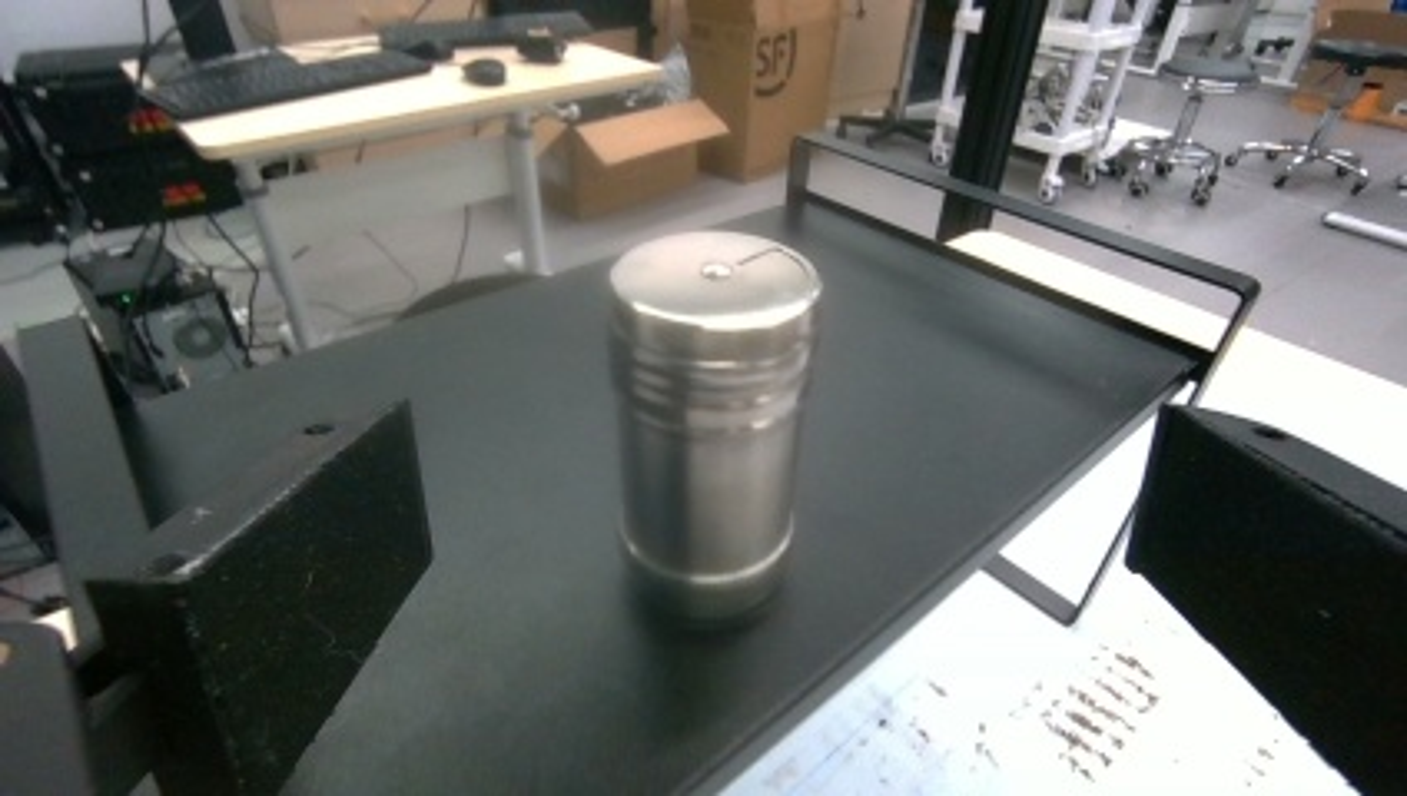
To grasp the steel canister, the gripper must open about 35 mm.
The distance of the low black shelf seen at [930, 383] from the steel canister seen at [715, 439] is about 138 mm.
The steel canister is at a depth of 132 mm.
